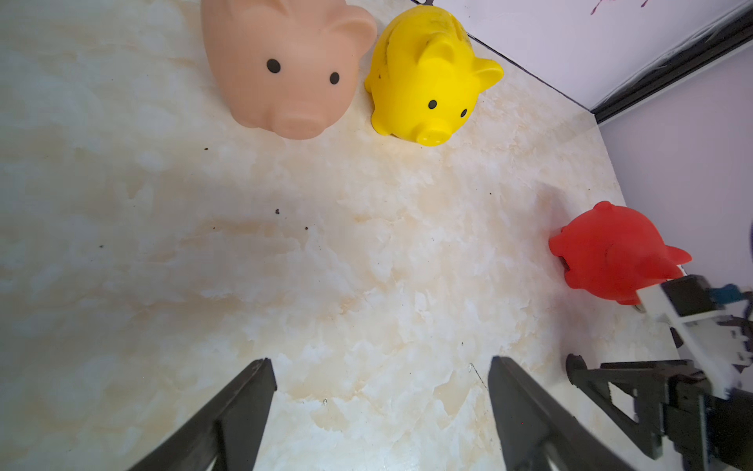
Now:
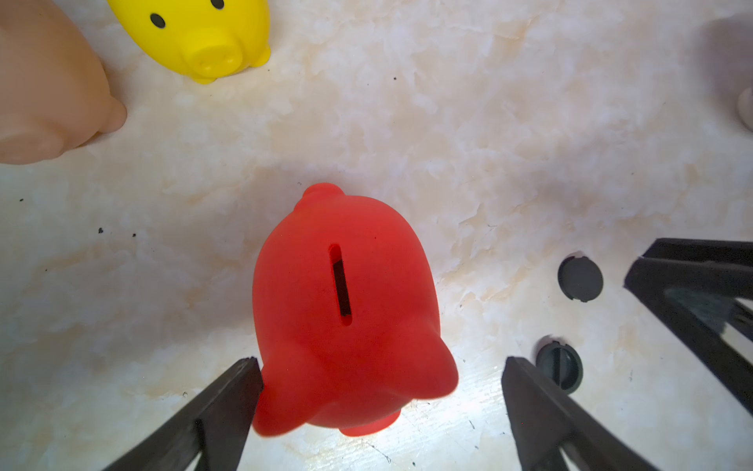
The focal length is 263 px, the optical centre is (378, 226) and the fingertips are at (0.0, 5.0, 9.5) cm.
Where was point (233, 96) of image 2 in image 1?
[397, 153]
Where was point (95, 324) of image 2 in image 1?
[252, 302]
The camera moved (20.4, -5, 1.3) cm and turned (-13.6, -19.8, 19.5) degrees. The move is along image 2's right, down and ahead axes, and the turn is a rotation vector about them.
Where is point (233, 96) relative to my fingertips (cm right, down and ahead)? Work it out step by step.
Match in image 1: (397, 153)
Lens distortion: small
Without the rotation = (397, 153) rotated by (13.6, 19.8, -19.5) degrees = (457, 51)
Parallax in x = 457 − 233 = 224 px
Pixels from centre = 457 − 378 = 79 px
Depth = (focal length × move right − pixels from centre × move ahead) / parallax = (263 × 20.4 − 79 × 1.3) / 224 = (5365.2 − 102.7) / 224 = 5262.5 / 224 = 23.5 cm
Right of the camera ≈ -13.0 cm
Down from the camera ≈ -10.8 cm
From the fingertips = (right, down, depth) − fingertips = (-13.0, -10.8, 23.5) − (0.0, 5.0, 9.5) = (-13.0, -15.8, 14.0) cm
Would closing now pinch that exact spot? no
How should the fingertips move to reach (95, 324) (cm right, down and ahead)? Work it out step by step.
Match in image 1: (252, 302)
Lens distortion: small
Without the rotation = (252, 302) rotated by (13.6, 19.8, -19.5) degrees = (371, 253)
Parallax in x = 371 − 95 = 276 px
Pixels from centre = 371 − 378 = -7 px
Depth = (focal length × move right − pixels from centre × move ahead) / parallax = (263 × 20.4 − (-7) × 1.3) / 276 = (5365.2 − (-9.1)) / 276 = 5374.3 / 276 = 19.5 cm
Right of the camera ≈ -21.1 cm
Down from the camera ≈ 6.8 cm
From the fingertips = (right, down, depth) − fingertips = (-21.1, 6.8, 19.5) − (0.0, 5.0, 9.5) = (-21.1, 1.8, 10.0) cm
Would closing now pinch that exact spot? no
